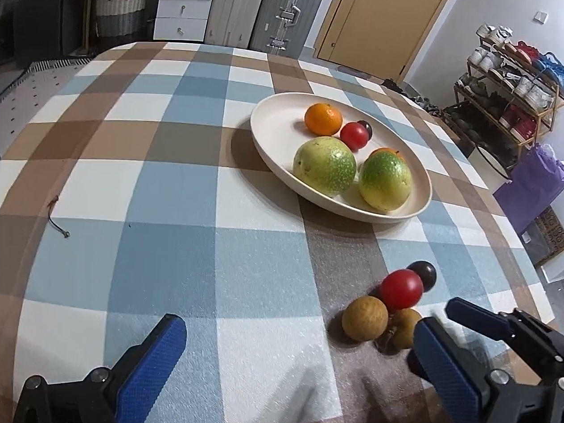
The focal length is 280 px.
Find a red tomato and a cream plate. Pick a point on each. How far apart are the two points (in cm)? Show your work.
Red tomato: at (352, 134), depth ≈ 27.8 cm
Cream plate: at (278, 128), depth ≈ 27.1 cm
Offset across the image ≈ 7.9 cm
Depth offset = 27.8 - 27.1 = 0.7 cm
Total distance = √(offset across the image² + depth offset²) = √(7.9² + 0.7²) = 7.9 cm
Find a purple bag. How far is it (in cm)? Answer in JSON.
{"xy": [516, 196], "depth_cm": 106.8}
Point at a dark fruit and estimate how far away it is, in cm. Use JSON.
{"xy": [424, 269], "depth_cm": 19.3}
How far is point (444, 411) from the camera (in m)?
0.148
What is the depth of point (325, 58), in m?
1.990
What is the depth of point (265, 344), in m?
0.147
